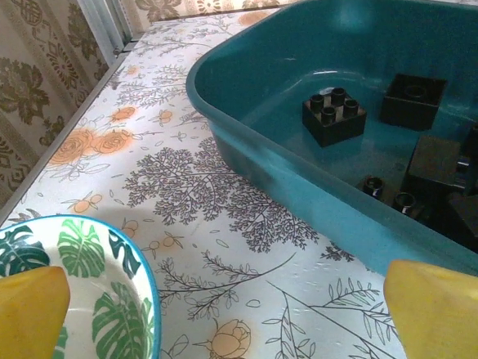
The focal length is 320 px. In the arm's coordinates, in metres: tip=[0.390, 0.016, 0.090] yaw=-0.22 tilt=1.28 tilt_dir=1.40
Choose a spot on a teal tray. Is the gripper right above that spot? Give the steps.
Teal tray: at (350, 42)
Spot straight below the gripper: (252, 356)
Offset right in the picture ≈ 0.099 m
Offset up in the picture ≈ 0.202 m
Picture right, in the arm's axes = (cos(yaw), sin(yaw)) = (cos(-0.22), sin(-0.22)) = (0.976, -0.218)
Picture up, in the arm's axes = (-sin(yaw), cos(yaw)) = (0.218, 0.976)
Move = offset right × picture right + offset up × picture up = 0.099 × (0.976, -0.218) + 0.202 × (0.218, 0.976) = (0.141, 0.176) m
New position = tip + move = (0.390, 0.016) + (0.141, 0.176) = (0.531, 0.192) m
Distance to move = √(0.141² + 0.176²) = 0.226 m
Lined up (within 0.02 m)? 0.226 ≥ 0.02, so no
